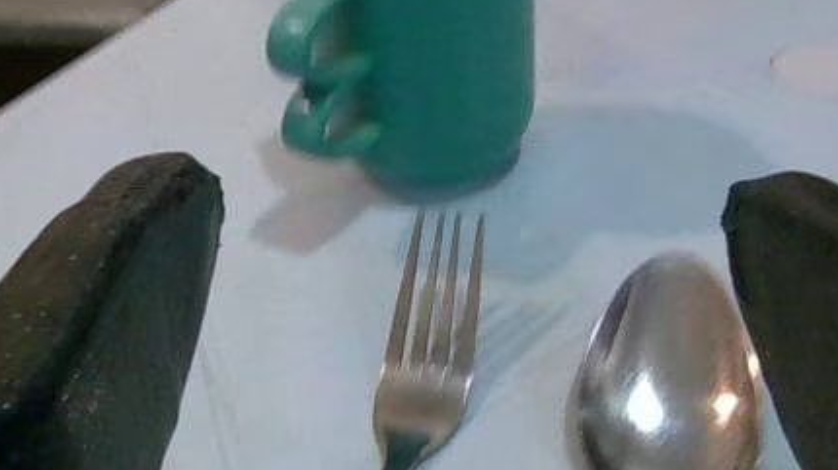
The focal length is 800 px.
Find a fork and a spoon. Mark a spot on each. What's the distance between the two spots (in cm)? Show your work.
Fork: pixel (427, 363), depth ~ 20.5 cm
Spoon: pixel (665, 389), depth ~ 16.3 cm
Gap in the image plane ~ 4.8 cm
Depth gap = 20.5 - 16.3 = 4.2 cm
Distance = sqrt(gap in the image plane**2 + depth gap**2) = sqrt(4.8**2 + 4.2**2) = 6.4 cm
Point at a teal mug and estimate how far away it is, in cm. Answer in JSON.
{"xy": [402, 36], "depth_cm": 22.6}
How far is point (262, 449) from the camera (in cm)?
18.9
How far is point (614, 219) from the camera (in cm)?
24.9
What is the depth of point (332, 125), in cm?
23.5
